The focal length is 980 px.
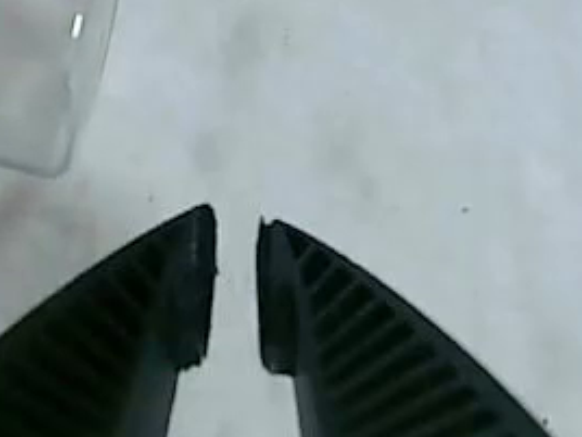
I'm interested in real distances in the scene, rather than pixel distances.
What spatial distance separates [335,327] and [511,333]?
0.083 metres

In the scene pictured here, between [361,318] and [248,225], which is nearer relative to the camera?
[361,318]

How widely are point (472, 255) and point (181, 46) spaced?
0.070m

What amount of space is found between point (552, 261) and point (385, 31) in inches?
2.27

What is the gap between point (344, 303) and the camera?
0.120m

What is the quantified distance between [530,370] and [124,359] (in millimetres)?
101

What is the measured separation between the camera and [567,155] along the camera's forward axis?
20.6 cm

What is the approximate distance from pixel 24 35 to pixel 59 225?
35 mm

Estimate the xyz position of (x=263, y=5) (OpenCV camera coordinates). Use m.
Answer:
(-0.005, -0.043, 0.194)

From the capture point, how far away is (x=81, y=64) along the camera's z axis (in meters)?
0.177

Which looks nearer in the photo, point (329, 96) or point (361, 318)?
point (361, 318)

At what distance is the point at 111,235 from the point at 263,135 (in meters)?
0.035

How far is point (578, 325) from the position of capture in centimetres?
19.3

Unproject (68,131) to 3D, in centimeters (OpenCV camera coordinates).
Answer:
(-4.0, -1.6, 17.5)

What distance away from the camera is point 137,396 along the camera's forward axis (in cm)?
10.8

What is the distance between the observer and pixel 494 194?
0.199 m

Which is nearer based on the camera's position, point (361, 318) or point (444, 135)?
point (361, 318)

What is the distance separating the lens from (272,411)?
0.175m

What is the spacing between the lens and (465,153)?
0.645 ft

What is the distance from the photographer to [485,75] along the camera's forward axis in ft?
0.663

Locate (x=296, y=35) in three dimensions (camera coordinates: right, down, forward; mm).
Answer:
(1, -37, 194)
